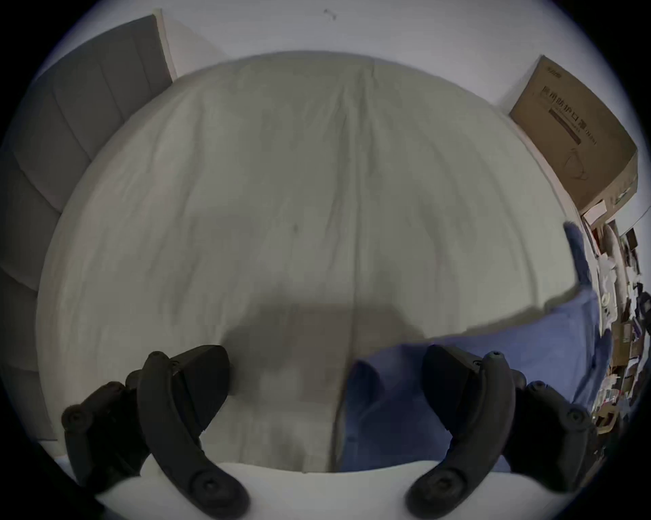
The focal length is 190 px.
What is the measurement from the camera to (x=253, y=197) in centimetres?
11.2

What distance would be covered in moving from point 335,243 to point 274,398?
8.3cm

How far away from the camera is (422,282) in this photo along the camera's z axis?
97 millimetres

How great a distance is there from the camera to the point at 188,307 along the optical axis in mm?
84

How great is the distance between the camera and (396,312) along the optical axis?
0.09 m

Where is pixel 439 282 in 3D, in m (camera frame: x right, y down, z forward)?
(0.065, 0.012, 0.097)

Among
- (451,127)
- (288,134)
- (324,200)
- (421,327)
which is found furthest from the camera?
(451,127)

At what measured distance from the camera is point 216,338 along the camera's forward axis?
0.262 ft

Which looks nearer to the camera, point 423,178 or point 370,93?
point 423,178

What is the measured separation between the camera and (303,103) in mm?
166

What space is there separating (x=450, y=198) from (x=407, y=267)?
0.247ft

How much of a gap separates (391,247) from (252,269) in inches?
2.99

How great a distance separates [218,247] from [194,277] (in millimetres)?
22

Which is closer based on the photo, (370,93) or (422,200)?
(422,200)

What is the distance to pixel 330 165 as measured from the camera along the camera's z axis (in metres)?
0.13

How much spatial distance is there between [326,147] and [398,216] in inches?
3.08

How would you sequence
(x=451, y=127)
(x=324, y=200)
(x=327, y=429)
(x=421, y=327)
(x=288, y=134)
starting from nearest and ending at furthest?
(x=327, y=429), (x=421, y=327), (x=324, y=200), (x=288, y=134), (x=451, y=127)

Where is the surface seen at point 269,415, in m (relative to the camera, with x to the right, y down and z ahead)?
(-0.026, 0.071, 0.068)

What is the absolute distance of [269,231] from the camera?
0.10 metres

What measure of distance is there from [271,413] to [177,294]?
7.9cm

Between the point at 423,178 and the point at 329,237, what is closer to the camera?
the point at 329,237

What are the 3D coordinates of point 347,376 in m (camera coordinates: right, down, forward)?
(0.010, 0.053, 0.078)

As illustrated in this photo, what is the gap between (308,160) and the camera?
12.6cm
